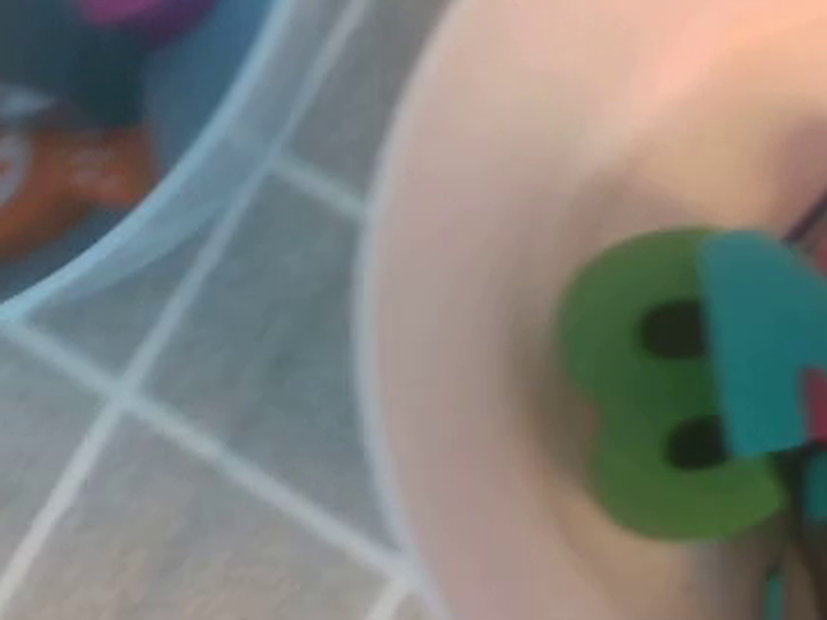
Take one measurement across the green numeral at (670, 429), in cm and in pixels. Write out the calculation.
Real size ~ 3.7 cm
Edge pixels: (620, 245), (700, 539)
Apparent size = sqrt((700 - 620)**2 + (539 - 245)**2) = 305 px
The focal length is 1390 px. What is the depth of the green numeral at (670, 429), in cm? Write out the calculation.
Distance from the camera = focal length * real size / apparent size = 1390 * 3.7 / 305 = 16.9 cm
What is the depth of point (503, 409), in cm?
17.2
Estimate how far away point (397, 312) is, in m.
0.15
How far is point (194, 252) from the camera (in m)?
0.20
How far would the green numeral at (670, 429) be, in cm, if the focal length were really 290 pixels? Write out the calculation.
Distance from the camera = focal length * real size / apparent size = 290 * 3.7 / 305 = 3.5 cm
